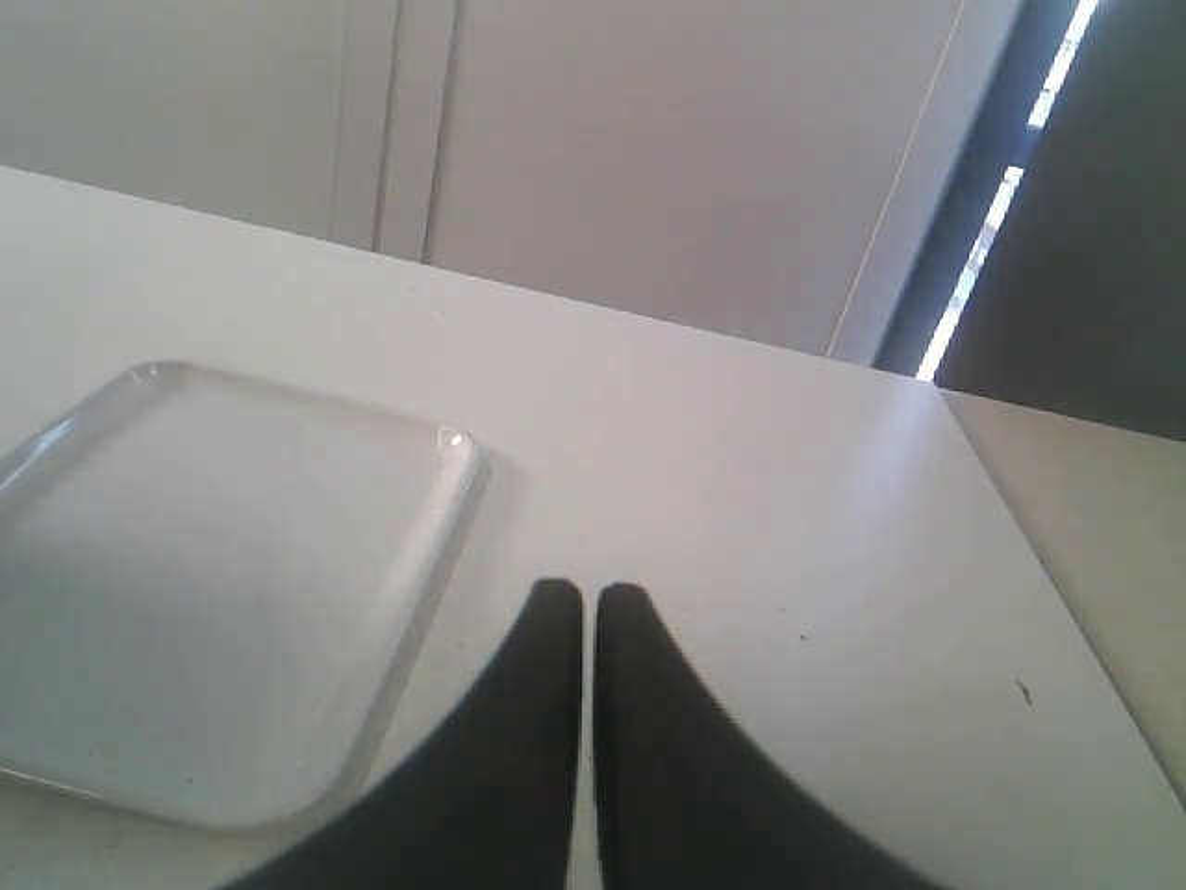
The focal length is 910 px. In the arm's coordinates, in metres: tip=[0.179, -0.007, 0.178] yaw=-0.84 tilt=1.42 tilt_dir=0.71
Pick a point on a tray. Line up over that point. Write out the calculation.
Tray: at (225, 577)
Spot straight below the gripper: below the picture
Gap right in the picture ≈ -0.123 m
Gap up in the picture ≈ 0.216 m
Picture right, in the arm's axes = (cos(yaw), sin(yaw)) = (cos(-0.84), sin(-0.84)) = (0.667, -0.745)
Picture up, in the arm's axes = (-sin(yaw), cos(yaw)) = (0.745, 0.667)
Move = gap right × picture right + gap up × picture up = -0.123 × (0.667, -0.745) + 0.216 × (0.745, 0.667) = (0.079, 0.236) m
Goal = tip + move = (0.179, -0.007) + (0.079, 0.236) = (0.258, 0.229) m
Length of the move = √(0.079² + 0.236²) = 0.249 m
Lined up already (within 0.02 m)? 0.249 ≥ 0.02, so no
